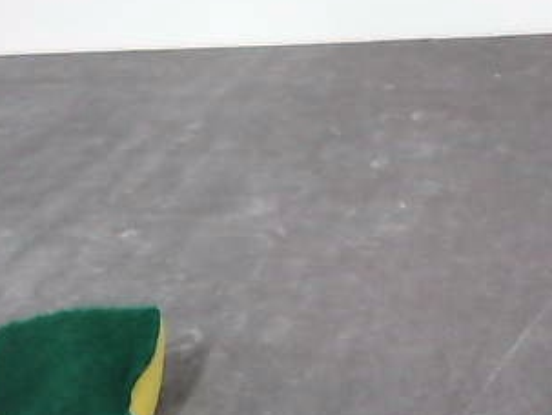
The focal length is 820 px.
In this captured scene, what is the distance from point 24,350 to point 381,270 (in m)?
0.172

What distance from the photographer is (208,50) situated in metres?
0.833

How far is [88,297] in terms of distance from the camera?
1.427ft

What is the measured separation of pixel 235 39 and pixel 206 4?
4.0 centimetres

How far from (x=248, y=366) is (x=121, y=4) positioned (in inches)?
22.45

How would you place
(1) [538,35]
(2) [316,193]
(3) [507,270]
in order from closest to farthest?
1. (3) [507,270]
2. (2) [316,193]
3. (1) [538,35]

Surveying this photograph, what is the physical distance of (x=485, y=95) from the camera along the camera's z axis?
2.033 ft

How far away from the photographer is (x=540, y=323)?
13.89 inches

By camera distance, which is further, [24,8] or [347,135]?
[24,8]

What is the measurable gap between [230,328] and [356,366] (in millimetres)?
71

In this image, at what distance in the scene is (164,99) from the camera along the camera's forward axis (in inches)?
27.80

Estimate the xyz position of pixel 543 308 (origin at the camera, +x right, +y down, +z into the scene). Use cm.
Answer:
(12.2, 4.6, 36.2)

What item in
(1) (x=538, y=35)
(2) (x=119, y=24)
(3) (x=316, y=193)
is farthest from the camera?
(2) (x=119, y=24)

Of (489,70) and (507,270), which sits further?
(489,70)

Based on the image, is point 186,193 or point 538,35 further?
point 538,35

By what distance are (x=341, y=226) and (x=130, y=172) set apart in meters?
0.177

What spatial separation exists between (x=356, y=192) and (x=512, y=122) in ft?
0.469

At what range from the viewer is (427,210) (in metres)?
0.466

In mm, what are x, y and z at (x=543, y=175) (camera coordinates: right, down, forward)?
(161, -20, 485)

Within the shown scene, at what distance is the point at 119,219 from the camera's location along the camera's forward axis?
51.4cm

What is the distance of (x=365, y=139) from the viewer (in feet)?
1.887

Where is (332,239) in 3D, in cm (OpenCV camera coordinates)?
(3.1, 1.7, 45.3)

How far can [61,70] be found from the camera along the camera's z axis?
825 mm
